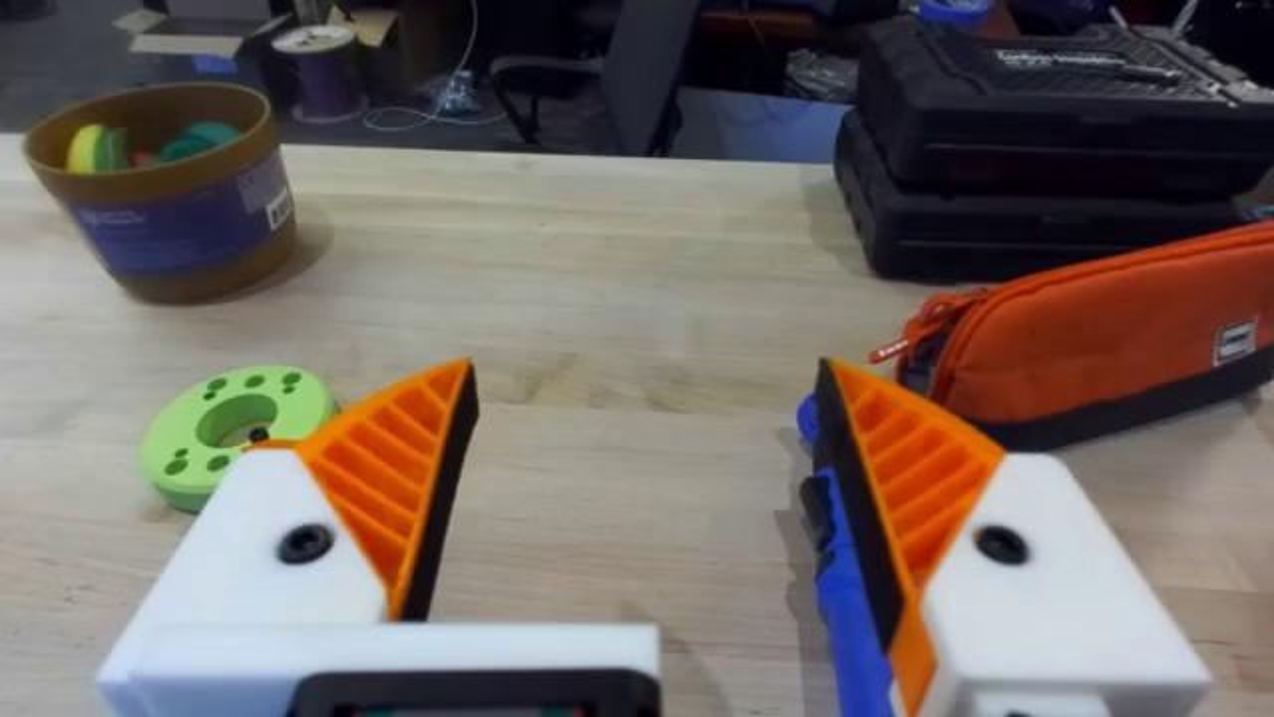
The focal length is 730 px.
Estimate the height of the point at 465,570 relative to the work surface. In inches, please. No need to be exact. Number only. 0
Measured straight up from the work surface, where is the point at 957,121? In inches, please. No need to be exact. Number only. 4
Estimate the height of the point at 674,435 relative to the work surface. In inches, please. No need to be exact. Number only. 0
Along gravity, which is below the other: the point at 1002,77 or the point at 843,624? point at 843,624
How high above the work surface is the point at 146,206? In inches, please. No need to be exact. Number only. 3
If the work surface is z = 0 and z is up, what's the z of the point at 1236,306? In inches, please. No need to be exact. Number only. 3
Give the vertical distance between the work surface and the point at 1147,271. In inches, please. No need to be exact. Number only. 4
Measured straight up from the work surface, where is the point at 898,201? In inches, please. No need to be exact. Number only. 2
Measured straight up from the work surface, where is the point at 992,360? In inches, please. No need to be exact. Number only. 2
